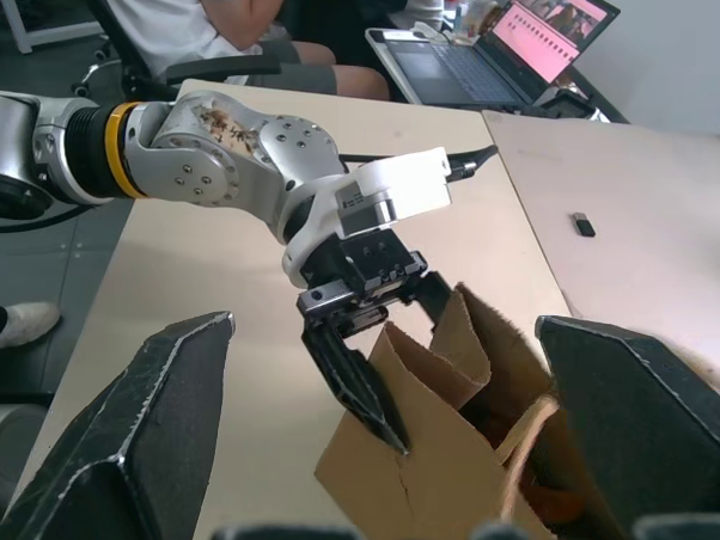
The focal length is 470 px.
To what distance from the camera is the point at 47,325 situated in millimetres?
1219

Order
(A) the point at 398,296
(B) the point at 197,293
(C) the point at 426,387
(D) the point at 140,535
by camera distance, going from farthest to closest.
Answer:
(B) the point at 197,293 > (A) the point at 398,296 > (C) the point at 426,387 > (D) the point at 140,535

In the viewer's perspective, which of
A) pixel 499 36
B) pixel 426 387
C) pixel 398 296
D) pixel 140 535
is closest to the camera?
pixel 140 535

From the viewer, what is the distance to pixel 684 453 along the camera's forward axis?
6.3cm

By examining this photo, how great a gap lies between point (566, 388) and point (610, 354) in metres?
0.02

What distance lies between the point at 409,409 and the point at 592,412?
112mm

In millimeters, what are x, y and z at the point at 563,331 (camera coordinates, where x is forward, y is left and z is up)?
(94, -41, -12)

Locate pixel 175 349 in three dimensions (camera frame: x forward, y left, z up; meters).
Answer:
(0.074, 0.029, -0.013)

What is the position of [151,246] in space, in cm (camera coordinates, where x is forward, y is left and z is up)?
(37.6, 16.8, 1.9)

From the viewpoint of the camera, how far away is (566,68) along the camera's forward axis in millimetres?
953

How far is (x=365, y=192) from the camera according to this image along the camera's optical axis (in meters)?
0.19

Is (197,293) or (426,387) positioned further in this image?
(197,293)

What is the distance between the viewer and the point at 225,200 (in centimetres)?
27.6

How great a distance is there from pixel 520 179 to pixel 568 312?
19.2 centimetres

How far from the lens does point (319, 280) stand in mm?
235

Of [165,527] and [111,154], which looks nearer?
[165,527]

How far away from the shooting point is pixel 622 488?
0.07 m

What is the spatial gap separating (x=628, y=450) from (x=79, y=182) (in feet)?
1.01

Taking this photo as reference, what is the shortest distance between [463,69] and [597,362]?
1.10 metres

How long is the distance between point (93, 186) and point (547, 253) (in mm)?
390

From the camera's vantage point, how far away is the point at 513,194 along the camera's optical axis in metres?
0.52

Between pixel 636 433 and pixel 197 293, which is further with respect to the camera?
pixel 197 293

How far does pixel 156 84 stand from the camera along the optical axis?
36.46 inches
